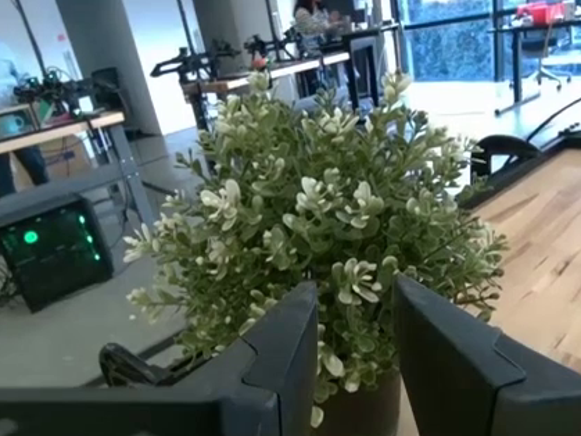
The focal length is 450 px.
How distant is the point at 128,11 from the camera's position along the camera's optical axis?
5177 mm

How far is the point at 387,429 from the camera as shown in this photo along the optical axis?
272 mm

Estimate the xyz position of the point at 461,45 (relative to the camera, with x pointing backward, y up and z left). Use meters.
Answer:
(-4.309, 1.685, -1.665)

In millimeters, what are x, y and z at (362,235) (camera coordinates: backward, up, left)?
(-185, -7, -30)

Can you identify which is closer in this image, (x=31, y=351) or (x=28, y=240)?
(x=31, y=351)

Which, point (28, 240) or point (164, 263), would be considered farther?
point (28, 240)

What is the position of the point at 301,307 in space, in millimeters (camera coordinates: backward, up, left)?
(-87, -17, -2)

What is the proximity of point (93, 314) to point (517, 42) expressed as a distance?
391.9 cm

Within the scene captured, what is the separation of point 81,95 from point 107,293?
4.043ft

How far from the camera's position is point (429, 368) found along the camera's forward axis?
80mm

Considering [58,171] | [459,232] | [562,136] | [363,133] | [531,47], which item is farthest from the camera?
[531,47]

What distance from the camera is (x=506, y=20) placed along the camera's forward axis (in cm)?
400.6

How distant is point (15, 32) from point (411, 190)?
455.5 centimetres

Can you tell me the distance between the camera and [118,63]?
547.6 cm

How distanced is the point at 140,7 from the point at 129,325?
4.311m

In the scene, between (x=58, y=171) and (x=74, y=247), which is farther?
(x=58, y=171)

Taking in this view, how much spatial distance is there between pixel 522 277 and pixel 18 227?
2487 mm

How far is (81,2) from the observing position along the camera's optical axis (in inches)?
211.11

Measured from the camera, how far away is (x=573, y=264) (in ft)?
1.359

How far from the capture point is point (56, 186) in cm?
252.2

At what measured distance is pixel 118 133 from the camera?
109.13 inches

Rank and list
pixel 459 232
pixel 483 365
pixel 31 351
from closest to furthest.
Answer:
pixel 483 365 < pixel 459 232 < pixel 31 351

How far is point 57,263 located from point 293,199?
2.585 m
